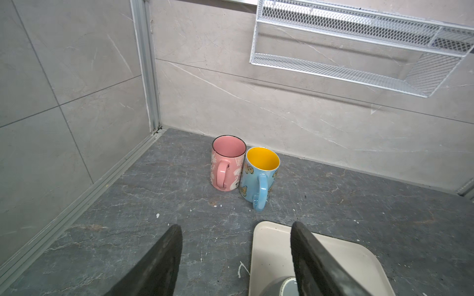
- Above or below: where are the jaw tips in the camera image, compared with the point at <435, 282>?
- Above.
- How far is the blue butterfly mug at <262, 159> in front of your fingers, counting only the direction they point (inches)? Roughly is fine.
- 12 inches.
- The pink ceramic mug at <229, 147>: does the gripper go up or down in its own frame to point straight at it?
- Down.
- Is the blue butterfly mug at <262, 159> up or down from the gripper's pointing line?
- Down.
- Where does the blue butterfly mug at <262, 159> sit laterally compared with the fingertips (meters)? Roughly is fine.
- Right: 0.07 meters.
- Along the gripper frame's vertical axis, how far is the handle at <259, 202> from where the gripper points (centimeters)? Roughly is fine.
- Down: 18 centimeters.
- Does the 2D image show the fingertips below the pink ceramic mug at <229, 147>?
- Yes.
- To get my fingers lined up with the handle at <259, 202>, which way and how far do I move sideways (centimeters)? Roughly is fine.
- Right: 5 centimeters.
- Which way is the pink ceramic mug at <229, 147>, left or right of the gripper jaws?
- Left.
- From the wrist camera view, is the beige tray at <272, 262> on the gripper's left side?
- No.
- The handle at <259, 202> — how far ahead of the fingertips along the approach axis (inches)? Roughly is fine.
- 8 inches.
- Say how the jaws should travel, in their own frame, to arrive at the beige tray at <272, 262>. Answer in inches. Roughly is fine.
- Right: 3 inches / down: 10 inches / forward: 5 inches.
